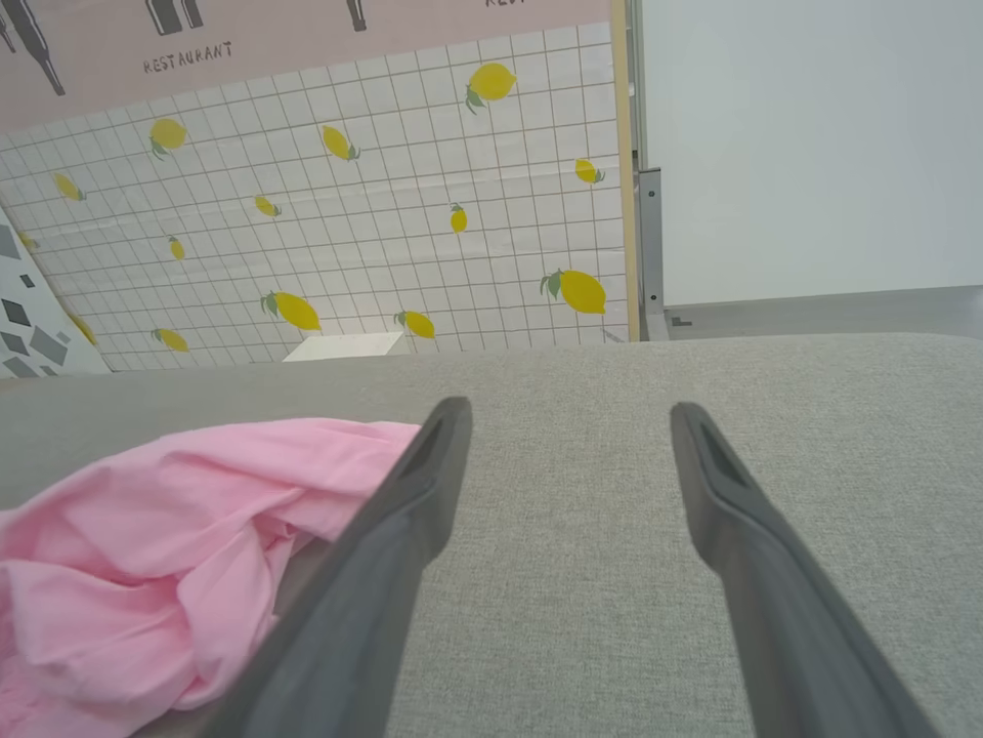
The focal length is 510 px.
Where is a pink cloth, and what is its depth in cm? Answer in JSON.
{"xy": [86, 601], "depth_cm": 19.7}
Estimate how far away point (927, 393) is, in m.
0.331
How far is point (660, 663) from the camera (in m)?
0.201
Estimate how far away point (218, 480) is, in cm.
22.5
